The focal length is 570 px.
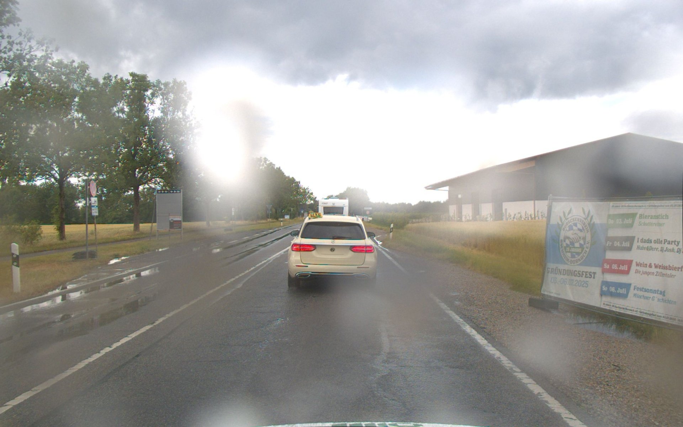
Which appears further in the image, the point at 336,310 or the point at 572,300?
the point at 572,300

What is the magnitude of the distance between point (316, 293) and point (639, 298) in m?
5.50

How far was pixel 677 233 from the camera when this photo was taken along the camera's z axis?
809 centimetres

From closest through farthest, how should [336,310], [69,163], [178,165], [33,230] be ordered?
[336,310] < [33,230] < [69,163] < [178,165]

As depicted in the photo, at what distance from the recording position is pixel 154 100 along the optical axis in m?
54.1

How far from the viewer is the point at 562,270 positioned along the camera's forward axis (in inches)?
408

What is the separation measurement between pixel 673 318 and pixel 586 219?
7.72ft

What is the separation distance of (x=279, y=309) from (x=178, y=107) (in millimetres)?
42265

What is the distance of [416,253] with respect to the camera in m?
22.4

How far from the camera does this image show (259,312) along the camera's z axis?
9015mm

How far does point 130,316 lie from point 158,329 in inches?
61.2

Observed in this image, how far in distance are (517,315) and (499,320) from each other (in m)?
0.85

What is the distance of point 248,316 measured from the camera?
8.55m

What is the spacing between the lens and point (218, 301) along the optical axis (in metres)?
9.95

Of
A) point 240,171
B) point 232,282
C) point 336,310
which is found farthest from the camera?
point 240,171

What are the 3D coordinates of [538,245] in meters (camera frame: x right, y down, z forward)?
(6.67, 1.19, 20.06)

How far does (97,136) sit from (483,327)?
31058 mm

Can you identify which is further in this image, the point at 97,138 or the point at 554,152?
the point at 554,152

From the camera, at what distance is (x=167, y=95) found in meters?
48.7

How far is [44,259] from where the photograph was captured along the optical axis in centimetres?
2286

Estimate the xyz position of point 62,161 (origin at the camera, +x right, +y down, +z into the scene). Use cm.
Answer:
(-1662, -271, 3352)

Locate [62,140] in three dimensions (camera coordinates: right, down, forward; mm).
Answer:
(-17670, -4106, 35694)

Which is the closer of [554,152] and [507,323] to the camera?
[507,323]
